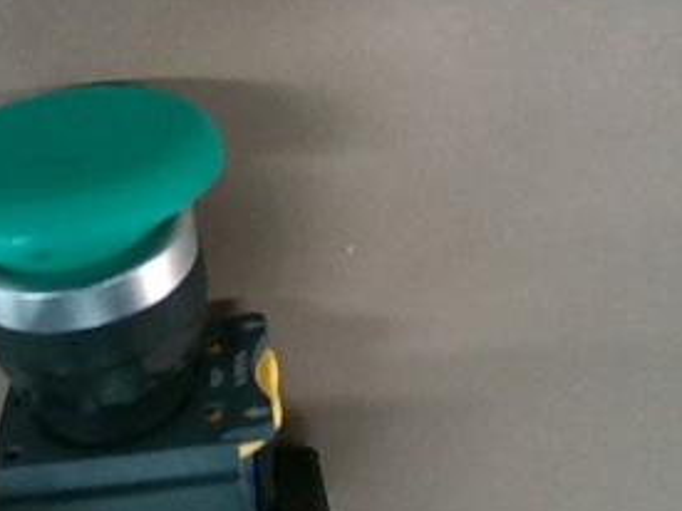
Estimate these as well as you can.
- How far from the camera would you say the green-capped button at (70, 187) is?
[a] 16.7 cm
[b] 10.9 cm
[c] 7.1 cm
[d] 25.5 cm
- b
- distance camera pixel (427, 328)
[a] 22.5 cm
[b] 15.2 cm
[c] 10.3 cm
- b
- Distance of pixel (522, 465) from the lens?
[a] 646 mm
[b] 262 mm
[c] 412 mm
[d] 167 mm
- d
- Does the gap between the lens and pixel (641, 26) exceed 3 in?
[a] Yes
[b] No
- a
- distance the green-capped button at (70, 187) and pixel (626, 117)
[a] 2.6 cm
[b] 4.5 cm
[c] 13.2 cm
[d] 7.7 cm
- d
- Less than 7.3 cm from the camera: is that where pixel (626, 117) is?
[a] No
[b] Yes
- a
